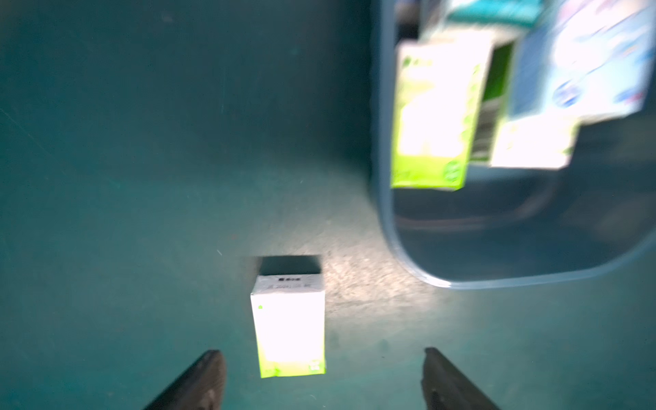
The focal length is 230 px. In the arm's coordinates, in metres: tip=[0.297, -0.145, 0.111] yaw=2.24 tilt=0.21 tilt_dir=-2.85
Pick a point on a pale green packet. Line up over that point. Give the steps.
Pale green packet: pixel (442, 69)
Where the gripper would land: (315, 249)
Offset right in the picture ≈ 0.071 m
Offset up in the picture ≈ 0.114 m
Picture right, in the arm's axes = (cos(yaw), sin(yaw)) = (cos(2.24), sin(2.24)) = (-0.620, 0.784)
Picture up, in the arm's axes = (-sin(yaw), cos(yaw)) = (-0.784, -0.620)
Move = offset right × picture right + offset up × picture up = 0.071 × (-0.620, 0.784) + 0.114 × (-0.784, -0.620) = (-0.133, -0.015) m
Target = tip + move = (0.297, -0.145) + (-0.133, -0.015) = (0.164, -0.160) m
Distance to move = √((-0.133)² + (-0.015)²) = 0.134 m
Lined up to begin with (within 0.02 m)? 0.134 ≥ 0.02, so no
